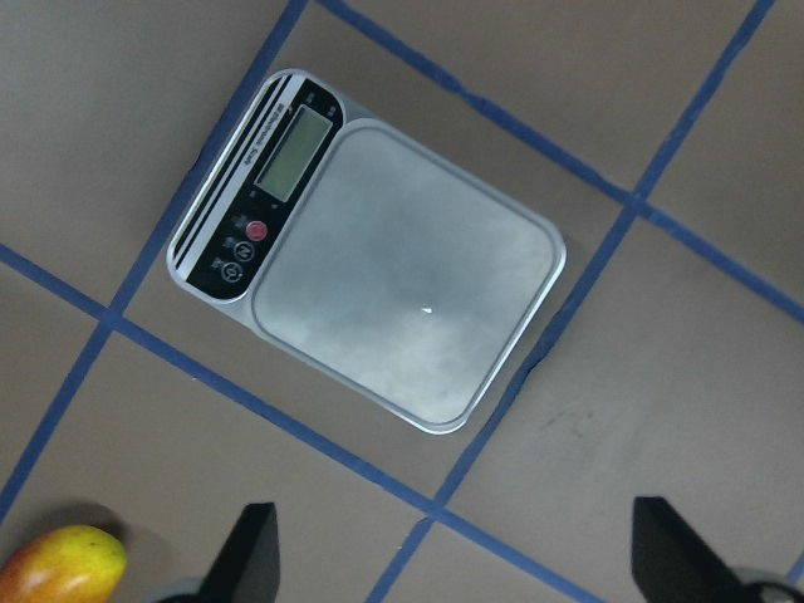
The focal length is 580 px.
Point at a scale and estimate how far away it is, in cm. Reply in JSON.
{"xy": [367, 256], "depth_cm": 33.0}
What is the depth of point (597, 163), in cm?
35.5
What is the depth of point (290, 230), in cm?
32.8
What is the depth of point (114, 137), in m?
0.347
